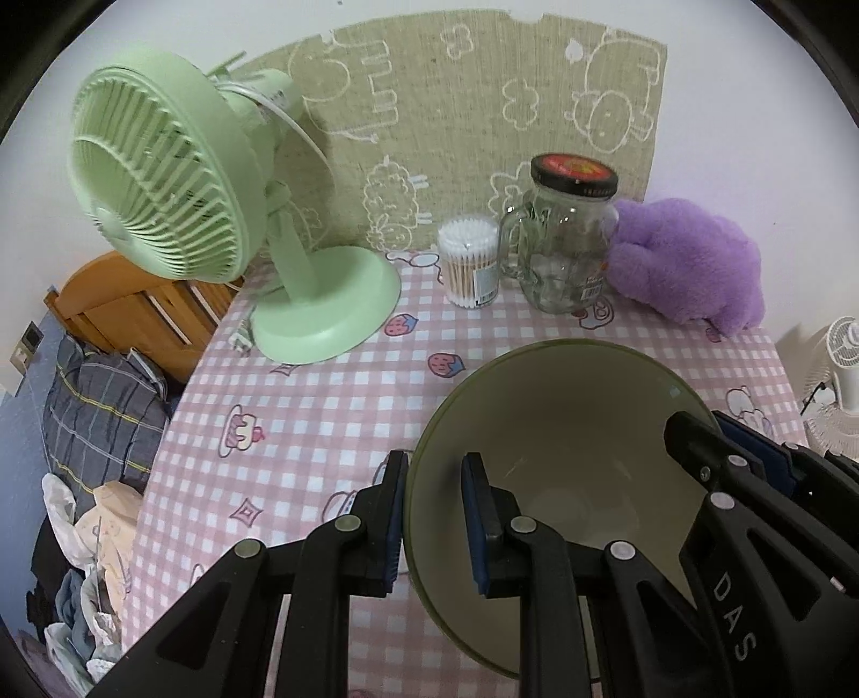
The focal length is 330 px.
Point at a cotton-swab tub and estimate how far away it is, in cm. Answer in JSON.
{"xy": [468, 261], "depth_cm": 27.2}
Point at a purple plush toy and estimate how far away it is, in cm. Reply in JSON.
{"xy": [682, 263], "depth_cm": 24.2}
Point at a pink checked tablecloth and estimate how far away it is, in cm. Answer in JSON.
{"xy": [301, 430], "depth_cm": 26.1}
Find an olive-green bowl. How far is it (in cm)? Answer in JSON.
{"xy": [569, 430], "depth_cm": 14.6}
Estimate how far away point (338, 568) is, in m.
0.062
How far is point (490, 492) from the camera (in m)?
0.094
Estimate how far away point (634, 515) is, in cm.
12.9
